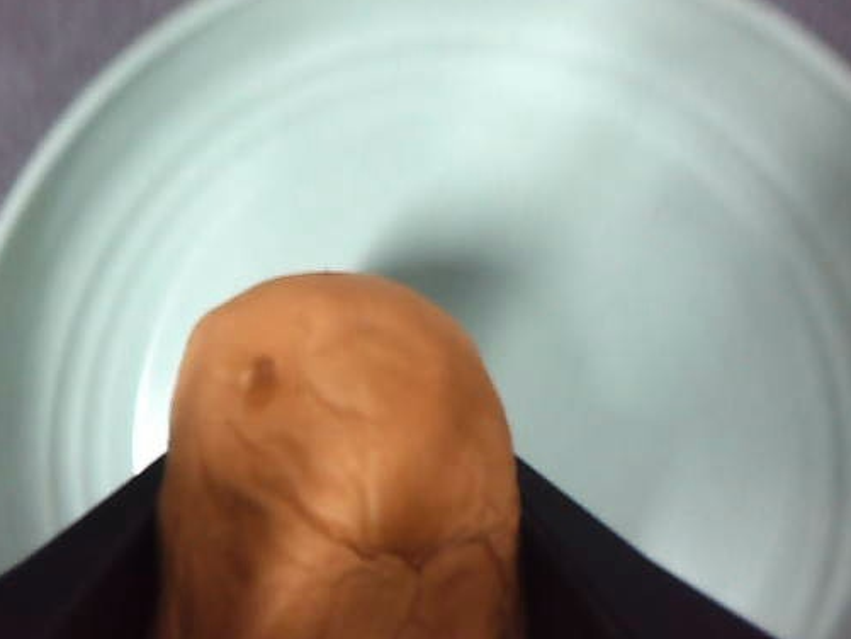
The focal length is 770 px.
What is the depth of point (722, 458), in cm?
15.5
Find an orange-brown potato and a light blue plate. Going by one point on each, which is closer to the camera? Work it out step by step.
Orange-brown potato: pixel (340, 514), depth ≈ 8.5 cm
Light blue plate: pixel (537, 123), depth ≈ 16.2 cm
Compare the depths: 8.5 < 16.2
Closer to the camera: orange-brown potato
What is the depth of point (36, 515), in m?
0.158
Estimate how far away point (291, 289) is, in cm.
10.1
